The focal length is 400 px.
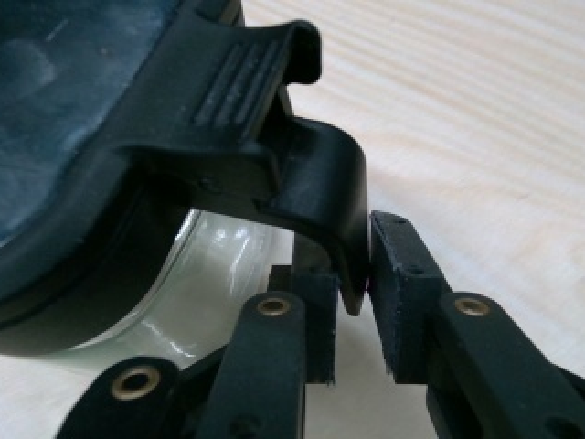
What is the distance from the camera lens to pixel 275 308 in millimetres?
72

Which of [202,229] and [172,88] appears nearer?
[172,88]

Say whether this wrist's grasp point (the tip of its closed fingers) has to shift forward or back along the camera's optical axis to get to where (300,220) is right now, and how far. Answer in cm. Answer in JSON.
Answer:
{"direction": "back", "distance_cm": 4.3}

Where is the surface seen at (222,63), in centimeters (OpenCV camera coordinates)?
(-1.1, -2.4, 6.3)

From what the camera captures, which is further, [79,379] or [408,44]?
[408,44]

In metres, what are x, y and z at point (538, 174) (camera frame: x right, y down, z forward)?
(0.095, -0.017, 0.147)

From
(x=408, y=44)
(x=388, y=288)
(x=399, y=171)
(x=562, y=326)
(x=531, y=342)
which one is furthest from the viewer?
(x=408, y=44)

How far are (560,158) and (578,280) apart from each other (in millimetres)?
51

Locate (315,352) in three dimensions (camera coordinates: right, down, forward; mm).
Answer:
(4, 25, 75)

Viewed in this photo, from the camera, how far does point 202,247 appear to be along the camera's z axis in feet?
0.424

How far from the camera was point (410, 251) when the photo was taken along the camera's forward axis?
82 mm

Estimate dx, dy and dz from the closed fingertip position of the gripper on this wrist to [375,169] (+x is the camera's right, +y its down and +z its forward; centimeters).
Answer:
(1.7, -2.6, 4.0)

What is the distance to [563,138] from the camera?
0.154m

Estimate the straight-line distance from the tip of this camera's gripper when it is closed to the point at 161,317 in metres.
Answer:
0.057

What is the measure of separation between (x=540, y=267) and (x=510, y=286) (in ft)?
0.043

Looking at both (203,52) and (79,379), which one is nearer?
(203,52)

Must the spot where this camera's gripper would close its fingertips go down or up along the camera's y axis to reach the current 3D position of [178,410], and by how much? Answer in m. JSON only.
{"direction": "down", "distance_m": 0.020}

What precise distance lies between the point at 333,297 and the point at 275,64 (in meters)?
0.042

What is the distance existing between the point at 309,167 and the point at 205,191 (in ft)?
0.061

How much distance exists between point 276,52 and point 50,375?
120mm

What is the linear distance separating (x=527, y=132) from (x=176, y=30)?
14.7 centimetres

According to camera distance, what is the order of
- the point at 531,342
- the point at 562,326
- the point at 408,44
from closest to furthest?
the point at 531,342
the point at 562,326
the point at 408,44

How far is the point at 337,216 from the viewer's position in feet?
0.235

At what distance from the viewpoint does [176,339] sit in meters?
0.114

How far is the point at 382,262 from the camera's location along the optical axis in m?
0.085

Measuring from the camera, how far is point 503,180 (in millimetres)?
147

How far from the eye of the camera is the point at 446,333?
0.215 ft
